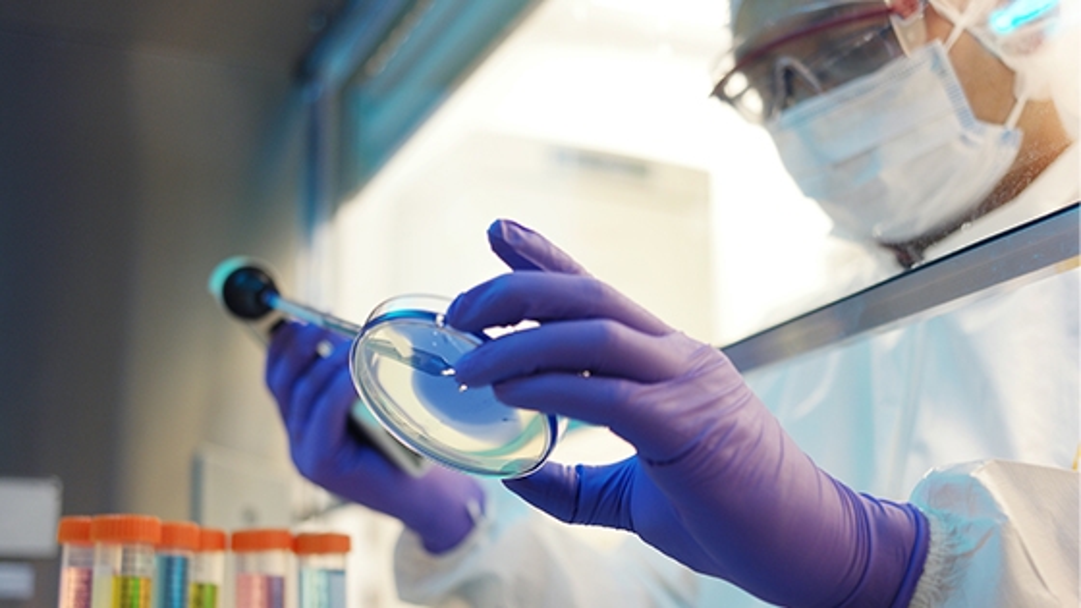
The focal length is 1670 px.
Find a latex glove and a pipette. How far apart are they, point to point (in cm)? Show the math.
Latex glove: at (348, 450), depth ≈ 100.4 cm
Pipette: at (267, 302), depth ≈ 104.5 cm
Difference in the image plane ≈ 10.5 cm
Depth difference = 104.5 - 100.4 = 4.1 cm
Total distance = √(difference in the image plane² + depth difference²) = √(10.5² + 4.1²) = 11.3 cm
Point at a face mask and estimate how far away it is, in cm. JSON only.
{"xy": [894, 149], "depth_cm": 84.0}
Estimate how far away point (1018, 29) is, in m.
0.807
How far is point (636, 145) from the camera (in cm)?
122.3
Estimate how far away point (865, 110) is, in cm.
84.1
